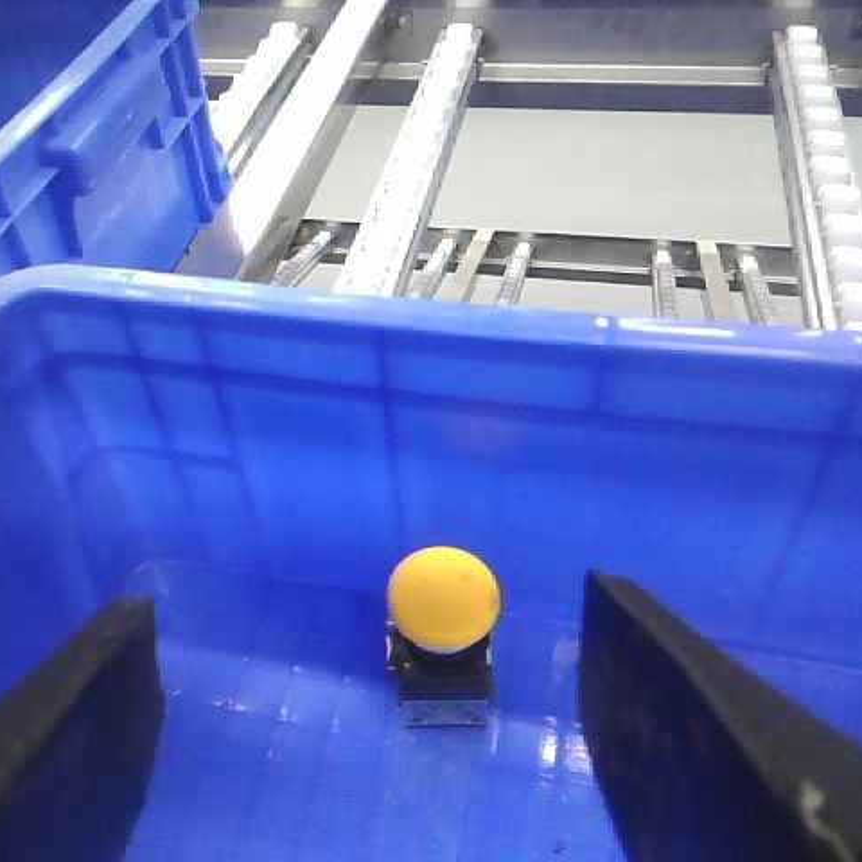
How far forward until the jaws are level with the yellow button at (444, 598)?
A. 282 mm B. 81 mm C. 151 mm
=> C
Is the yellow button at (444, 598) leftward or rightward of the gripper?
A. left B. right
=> B
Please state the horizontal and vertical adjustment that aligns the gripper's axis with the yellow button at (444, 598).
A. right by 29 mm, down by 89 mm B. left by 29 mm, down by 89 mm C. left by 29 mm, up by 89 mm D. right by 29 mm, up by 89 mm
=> A
